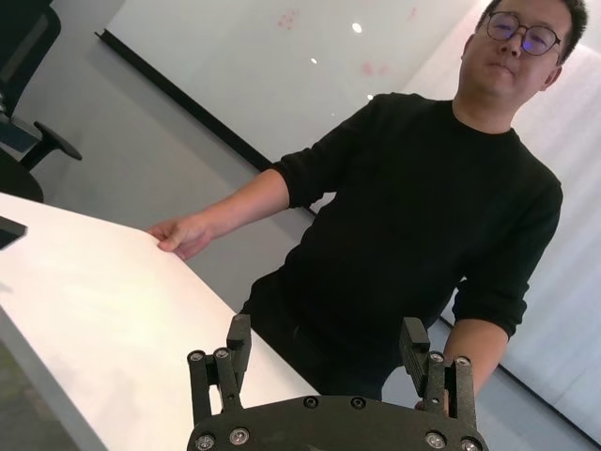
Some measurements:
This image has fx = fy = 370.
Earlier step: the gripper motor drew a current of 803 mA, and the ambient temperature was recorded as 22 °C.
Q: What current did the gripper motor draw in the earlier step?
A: The gripper motor drew a current of 803 mA.
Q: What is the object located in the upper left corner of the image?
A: The object in the upper left corner is an office chair.
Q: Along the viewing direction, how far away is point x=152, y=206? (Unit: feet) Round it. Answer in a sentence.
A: Along the camera's viewing axis, point x=152, y=206 is 5 ft out.
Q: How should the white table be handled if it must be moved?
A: Grip firmly and keep it level.
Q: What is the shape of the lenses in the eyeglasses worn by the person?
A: The lenses of the eyeglasses are round.
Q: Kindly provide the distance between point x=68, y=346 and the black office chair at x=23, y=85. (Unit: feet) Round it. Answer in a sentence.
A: Measured point to point, point x=68, y=346 and the black office chair at x=23, y=85 are 5 ft apart.
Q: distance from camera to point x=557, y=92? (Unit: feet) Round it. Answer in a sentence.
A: From the look of it, point x=557, y=92 is 4 ft from the camera.
